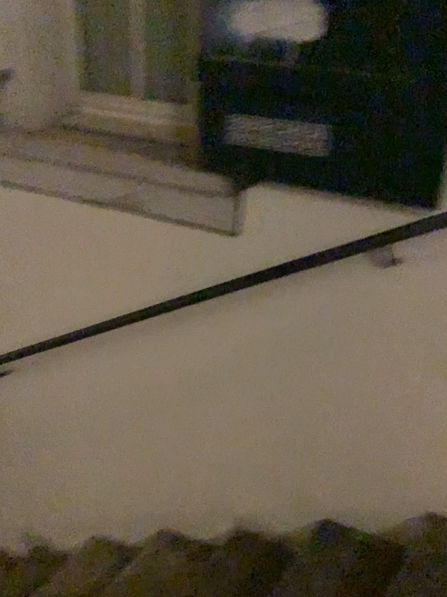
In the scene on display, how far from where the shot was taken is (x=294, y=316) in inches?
72.3

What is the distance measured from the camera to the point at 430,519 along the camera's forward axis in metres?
1.84

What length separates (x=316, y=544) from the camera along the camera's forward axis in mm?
1978

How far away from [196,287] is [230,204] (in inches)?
11.1

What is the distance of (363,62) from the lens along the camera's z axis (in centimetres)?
146

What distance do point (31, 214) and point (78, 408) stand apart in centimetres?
70

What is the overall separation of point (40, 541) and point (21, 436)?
49cm

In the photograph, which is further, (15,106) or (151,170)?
(15,106)

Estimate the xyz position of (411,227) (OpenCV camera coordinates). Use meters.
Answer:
(0.44, -0.17, 1.60)

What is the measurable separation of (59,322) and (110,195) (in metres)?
0.52

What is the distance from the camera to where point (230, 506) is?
2207 mm

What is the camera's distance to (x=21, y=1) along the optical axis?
1.98 m

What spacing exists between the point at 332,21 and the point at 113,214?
85cm

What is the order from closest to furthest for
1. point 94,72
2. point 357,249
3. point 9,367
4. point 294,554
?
point 357,249
point 294,554
point 94,72
point 9,367

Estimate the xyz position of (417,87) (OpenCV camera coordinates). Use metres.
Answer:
(0.41, -0.45, 1.45)

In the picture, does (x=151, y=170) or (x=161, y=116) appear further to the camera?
(x=161, y=116)

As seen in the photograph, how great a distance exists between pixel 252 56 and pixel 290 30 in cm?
11

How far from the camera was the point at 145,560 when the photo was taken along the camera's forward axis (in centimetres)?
233

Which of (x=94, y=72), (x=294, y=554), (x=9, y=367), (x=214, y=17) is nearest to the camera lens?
(x=214, y=17)

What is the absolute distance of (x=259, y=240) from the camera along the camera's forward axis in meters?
1.80

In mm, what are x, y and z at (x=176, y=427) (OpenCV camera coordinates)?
(-152, 421, 2184)

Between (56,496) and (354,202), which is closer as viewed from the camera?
(354,202)

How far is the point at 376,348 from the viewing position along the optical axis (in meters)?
1.75
